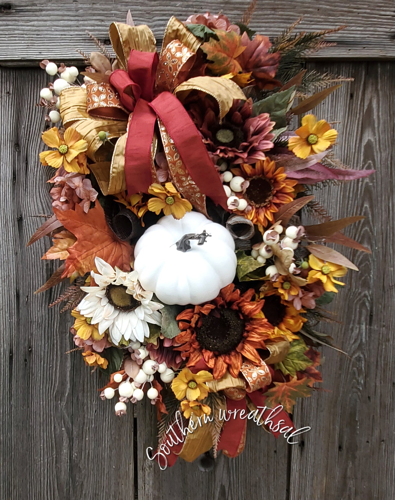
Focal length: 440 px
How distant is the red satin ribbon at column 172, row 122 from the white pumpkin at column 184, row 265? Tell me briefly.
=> roughly 9.9 inches
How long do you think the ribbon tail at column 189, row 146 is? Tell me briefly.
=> Maybe 9.0 inches.
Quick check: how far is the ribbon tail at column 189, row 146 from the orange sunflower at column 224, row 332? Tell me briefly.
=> About 14.1 inches, straight-line.
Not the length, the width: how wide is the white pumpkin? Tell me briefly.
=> Probably around 7.3 inches.
